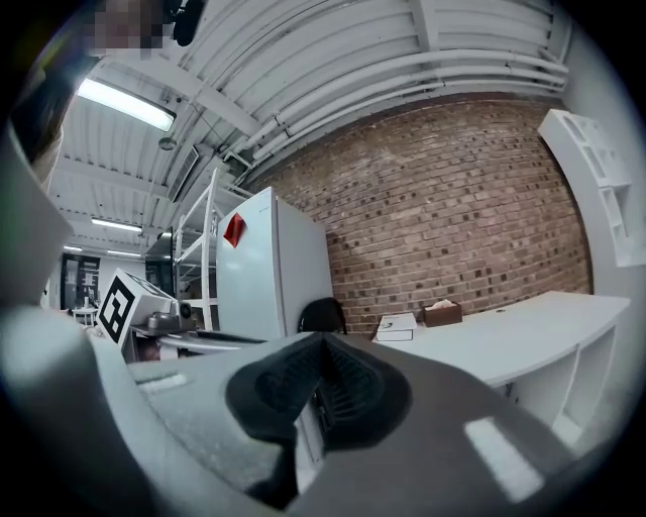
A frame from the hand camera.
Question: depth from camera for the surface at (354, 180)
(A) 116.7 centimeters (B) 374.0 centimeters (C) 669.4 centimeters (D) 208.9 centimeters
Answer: (A)

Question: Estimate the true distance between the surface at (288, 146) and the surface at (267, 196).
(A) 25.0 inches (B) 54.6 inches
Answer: (B)

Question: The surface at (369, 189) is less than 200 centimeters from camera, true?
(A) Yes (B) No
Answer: (A)

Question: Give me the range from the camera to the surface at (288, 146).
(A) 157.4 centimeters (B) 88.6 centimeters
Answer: (A)

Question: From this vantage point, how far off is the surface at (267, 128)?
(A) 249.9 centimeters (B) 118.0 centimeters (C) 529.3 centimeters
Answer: (B)

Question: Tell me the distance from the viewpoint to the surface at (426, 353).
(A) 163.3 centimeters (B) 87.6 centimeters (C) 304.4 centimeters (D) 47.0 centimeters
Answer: (D)

